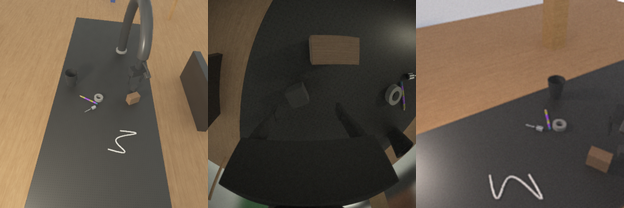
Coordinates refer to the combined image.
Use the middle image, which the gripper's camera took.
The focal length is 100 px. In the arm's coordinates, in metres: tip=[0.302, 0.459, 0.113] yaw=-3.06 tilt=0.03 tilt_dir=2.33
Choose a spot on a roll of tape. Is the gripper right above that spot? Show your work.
Roll of tape: pixel (390, 93)
Spot straight below the gripper: (306, 89)
Offset right in the picture ≈ 0.218 m
Offset up in the picture ≈ -0.001 m
Picture right, in the arm's axes = (cos(yaw), sin(yaw)) = (cos(-3.06), sin(-3.06)) = (-0.997, -0.082)
Picture up, in the arm's axes = (-sin(yaw), cos(yaw)) = (0.082, -0.997)
Move = offset right · picture right + offset up · picture up = 0.218 · (-0.997, -0.082) + (-0.001) · (0.082, -0.997) = (-0.217, -0.017) m
Goal = tip + move = (0.302, 0.459) + (-0.217, -0.017) = (0.085, 0.442) m
Distance to move = √((-0.217)² + (-0.017)²) = 0.218 m
Lined up (within 0.02 m)? 0.218 ≥ 0.02, so no
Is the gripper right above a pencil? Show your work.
Pencil: pixel (403, 95)
Spot straight below the gripper: (306, 89)
Offset right in the picture ≈ 0.298 m
Offset up in the picture ≈ -0.011 m
Picture right, in the arm's axes = (cos(yaw), sin(yaw)) = (cos(-3.06), sin(-3.06)) = (-0.997, -0.082)
Picture up, in the arm's axes = (-sin(yaw), cos(yaw)) = (0.082, -0.997)
Move = offset right · picture right + offset up · picture up = 0.298 · (-0.997, -0.082) + (-0.011) · (0.082, -0.997) = (-0.298, -0.013) m
Goal = tip + move = (0.302, 0.459) + (-0.298, -0.013) = (0.004, 0.446) m
Distance to move = √((-0.298)² + (-0.013)²) = 0.298 m
Lined up (within 0.02 m)? 0.298 ≥ 0.02, so no
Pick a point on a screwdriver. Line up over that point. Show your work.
Screwdriver: pixel (410, 75)
Spot straight below the gripper: (306, 89)
Offset right in the picture ≈ 0.299 m
Offset up in the picture ≈ 0.056 m
Picture right, in the arm's axes = (cos(yaw), sin(yaw)) = (cos(-3.06), sin(-3.06)) = (-0.997, -0.082)
Picture up, in the arm's axes = (-sin(yaw), cos(yaw)) = (0.082, -0.997)
Move = offset right · picture right + offset up · picture up = 0.299 · (-0.997, -0.082) + 0.056 · (0.082, -0.997) = (-0.294, -0.080) m
Goal = tip + move = (0.302, 0.459) + (-0.294, -0.080) = (0.008, 0.379) m
Distance to move = √((-0.294)² + (-0.080)²) = 0.305 m
Lined up before the move (within 0.02 m)? 0.305 ≥ 0.02, so no
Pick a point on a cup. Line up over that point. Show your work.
Cup: pixel (399, 142)
Spot straight below the gripper: (306, 89)
Offset right in the picture ≈ 0.329 m
Offset up in the picture ≈ -0.169 m
Picture right, in the arm's axes = (cos(yaw), sin(yaw)) = (cos(-3.06), sin(-3.06)) = (-0.997, -0.082)
Picture up, in the arm's axes = (-sin(yaw), cos(yaw)) = (0.082, -0.997)
Move = offset right · picture right + offset up · picture up = 0.329 · (-0.997, -0.082) + (-0.169) · (0.082, -0.997) = (-0.342, 0.142) m
Goal = tip + move = (0.302, 0.459) + (-0.342, 0.142) = (-0.040, 0.601) m
Distance to move = √((-0.342)² + 0.142²) = 0.370 m
Lined up before the move (within 0.02 m)? 0.370 ≥ 0.02, so no
